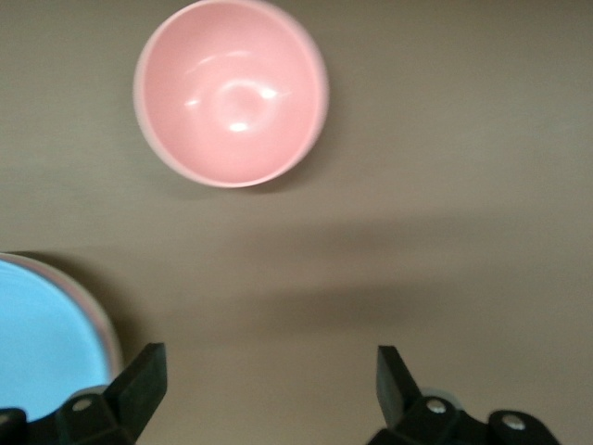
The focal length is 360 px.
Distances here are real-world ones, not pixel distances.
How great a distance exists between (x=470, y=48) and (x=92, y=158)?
35.2 cm

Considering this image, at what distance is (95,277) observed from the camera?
1.049 ft

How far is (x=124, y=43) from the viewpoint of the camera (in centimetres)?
30.3

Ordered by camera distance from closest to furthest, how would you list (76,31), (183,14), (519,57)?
(183,14) → (76,31) → (519,57)

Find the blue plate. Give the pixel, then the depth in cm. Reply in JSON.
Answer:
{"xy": [42, 348], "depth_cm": 30.8}

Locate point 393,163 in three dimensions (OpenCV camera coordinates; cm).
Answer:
(8.6, -5.5, 32.7)

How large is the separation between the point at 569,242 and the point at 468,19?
9.11 inches

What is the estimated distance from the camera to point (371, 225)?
1.086 feet

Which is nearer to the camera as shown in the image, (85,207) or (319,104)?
(319,104)

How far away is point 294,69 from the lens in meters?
0.284

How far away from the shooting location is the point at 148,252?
1.053ft

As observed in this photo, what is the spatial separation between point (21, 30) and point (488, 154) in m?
0.422

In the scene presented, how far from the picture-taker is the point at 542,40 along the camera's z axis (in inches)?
12.88

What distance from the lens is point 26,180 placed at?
308 mm

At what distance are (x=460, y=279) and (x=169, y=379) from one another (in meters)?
0.290

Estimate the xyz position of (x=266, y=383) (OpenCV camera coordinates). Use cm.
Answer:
(-3.1, 15.1, 33.9)

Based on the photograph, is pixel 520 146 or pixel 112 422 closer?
pixel 112 422

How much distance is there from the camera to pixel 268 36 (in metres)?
0.276

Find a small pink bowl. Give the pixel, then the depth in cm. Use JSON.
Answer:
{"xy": [232, 91], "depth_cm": 30.3}
